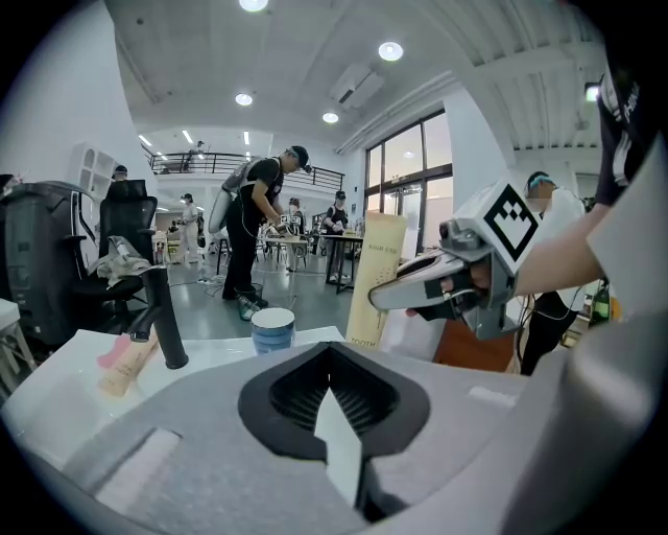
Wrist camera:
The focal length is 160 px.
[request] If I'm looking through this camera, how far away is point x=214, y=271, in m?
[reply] 2.47 meters.
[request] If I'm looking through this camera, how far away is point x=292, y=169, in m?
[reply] 1.22 meters.
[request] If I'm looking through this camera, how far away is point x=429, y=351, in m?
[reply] 0.97 meters.
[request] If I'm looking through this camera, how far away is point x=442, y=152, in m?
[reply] 2.89 meters.
